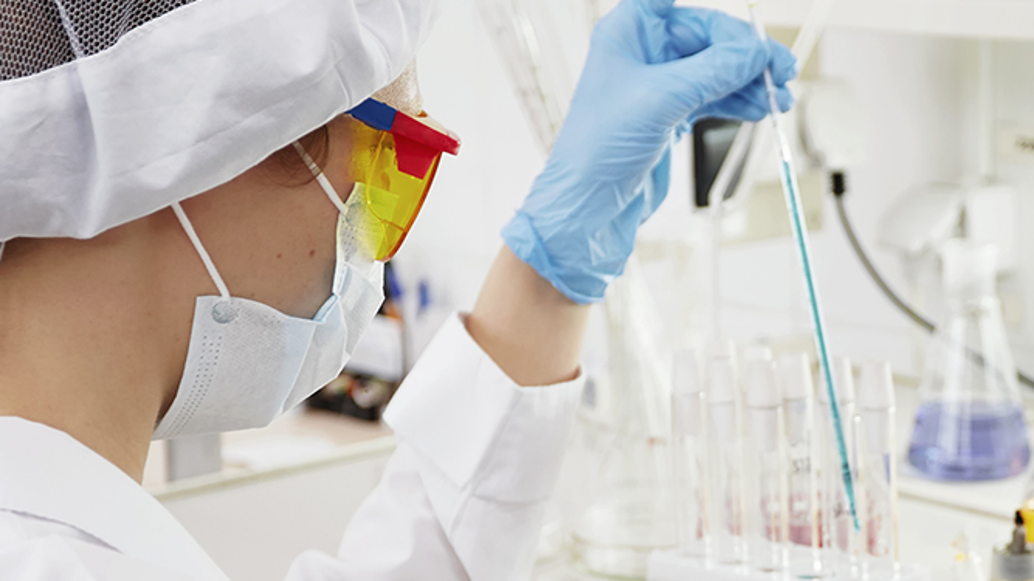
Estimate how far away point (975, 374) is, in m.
2.00
